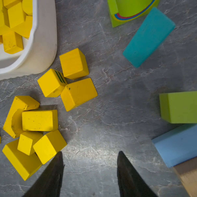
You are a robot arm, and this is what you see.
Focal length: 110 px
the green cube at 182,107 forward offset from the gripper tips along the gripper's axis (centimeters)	3.5
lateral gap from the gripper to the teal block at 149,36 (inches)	2.7 right
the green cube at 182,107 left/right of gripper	right
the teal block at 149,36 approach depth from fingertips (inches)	3.1
